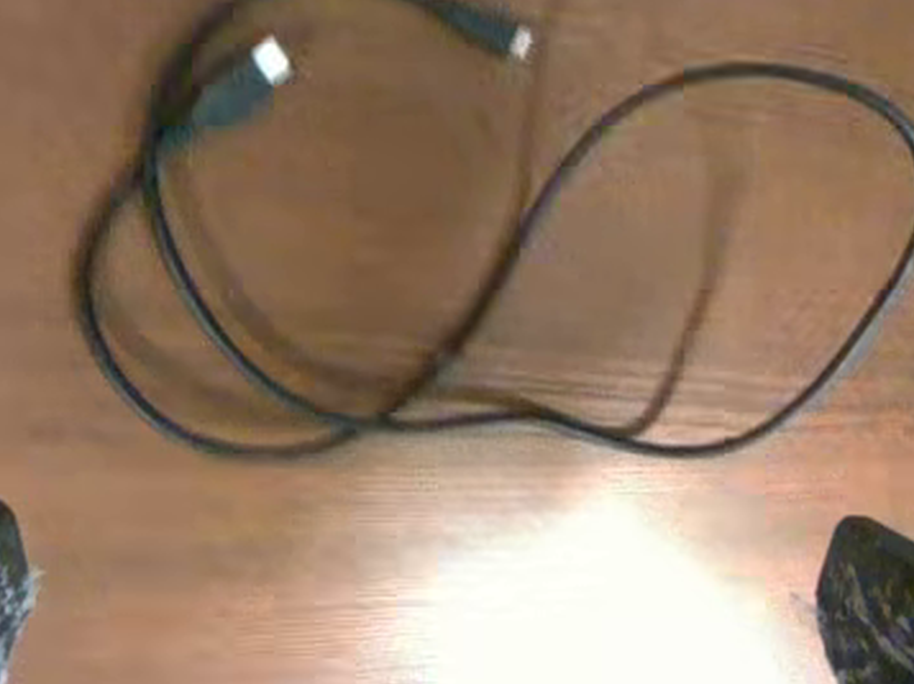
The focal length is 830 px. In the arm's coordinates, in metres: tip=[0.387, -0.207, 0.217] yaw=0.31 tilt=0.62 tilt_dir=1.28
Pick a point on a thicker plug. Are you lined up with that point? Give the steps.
Thicker plug: at (234, 88)
Going straight down, the gripper lands at: (204, 373)
Error right in the picture ≈ 0.008 m
Error up in the picture ≈ 0.106 m
Picture right, in the arm's axes = (cos(yaw), sin(yaw)) = (cos(0.31), sin(0.31)) = (0.952, 0.305)
Picture up, in the arm's axes = (-sin(yaw), cos(yaw)) = (-0.305, 0.952)
Move = error right · picture right + error up · picture up = 0.008 · (0.952, 0.305) + 0.106 · (-0.305, 0.952) = (-0.025, 0.103) m
Target = tip + move = (0.387, -0.207) + (-0.025, 0.103) = (0.362, -0.104) m
Length of the move = √((-0.025)² + 0.103²) = 0.106 m
Lined up (within 0.02 m)? 0.106 ≥ 0.02, so no
